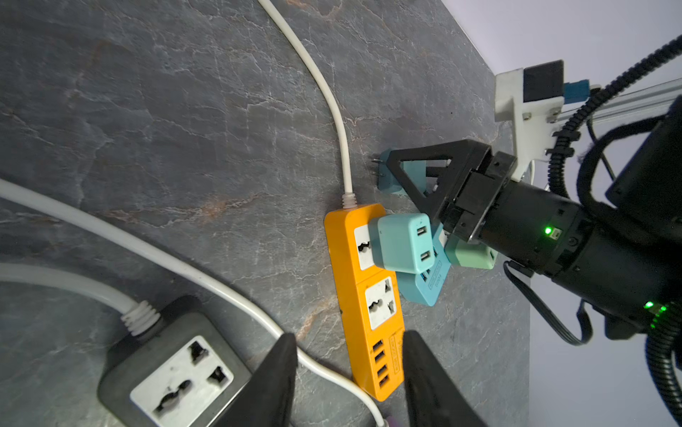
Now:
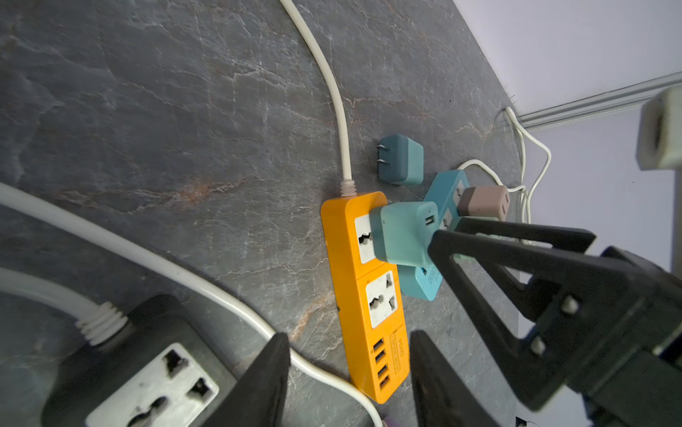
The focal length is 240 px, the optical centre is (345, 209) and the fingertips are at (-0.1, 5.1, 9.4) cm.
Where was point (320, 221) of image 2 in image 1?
[323, 231]
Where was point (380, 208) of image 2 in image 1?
[377, 219]
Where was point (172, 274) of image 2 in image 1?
[195, 278]
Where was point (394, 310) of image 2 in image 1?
[393, 314]
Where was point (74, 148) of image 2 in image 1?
[120, 175]
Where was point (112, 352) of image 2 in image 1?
[149, 341]
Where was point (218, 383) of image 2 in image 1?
[233, 371]
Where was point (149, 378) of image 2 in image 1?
[178, 363]
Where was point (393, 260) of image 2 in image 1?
[389, 267]
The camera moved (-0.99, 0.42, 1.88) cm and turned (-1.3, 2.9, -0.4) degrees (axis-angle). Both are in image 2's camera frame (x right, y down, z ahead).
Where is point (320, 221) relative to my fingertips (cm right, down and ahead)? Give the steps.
In image 1: (323, 231)
Lens distortion: small
Corrected for the turn = (323, 231) rotated by (1.3, -2.9, 0.4) degrees = (311, 225)
Parallax in x = 311 - 320 = -9 px, too small to triangulate
Depth ≈ 19.5 cm
Right of the camera = (x - centre x) · depth / focal length = (320 - 345) · 19.5 / 240 = -2.0 cm
Down from the camera = (y - centre y) · depth / focal length = (221 - 209) · 19.5 / 240 = 1.0 cm
Offset = (right, down, depth) - fingertips = (-2.0, 1.0, 19.5) - (-0.1, 5.1, 9.4) = (-1.9, -4.1, 10.1) cm
Between the fingers? no
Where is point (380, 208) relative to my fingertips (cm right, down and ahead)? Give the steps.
In image 1: (377, 219)
Lens distortion: small
Corrected for the turn = (377, 219) rotated by (1.3, -2.9, 0.4) degrees = (365, 214)
Parallax in x = 365 - 380 = -15 px
Pixels from centre = 365 - 345 = 20 px
Depth = (focal length · move right - pixels from centre · move ahead) / parallax = (240 · (-0.99) - 20 · 1.88) / (-15) = (-237.6 - 37.6) / (-15) = -275.2 / (-15) = 18.3 cm
Right of the camera = (x - centre x) · depth / focal length = (380 - 345) · 18.3 / 240 = 2.7 cm
Down from the camera = (y - centre y) · depth / focal length = (208 - 209) · 18.3 / 240 = -0.1 cm
Offset = (right, down, depth) - fingertips = (2.7, -0.1, 18.3) - (-0.1, 5.1, 9.4) = (2.8, -5.2, 8.9) cm
Between the fingers? no
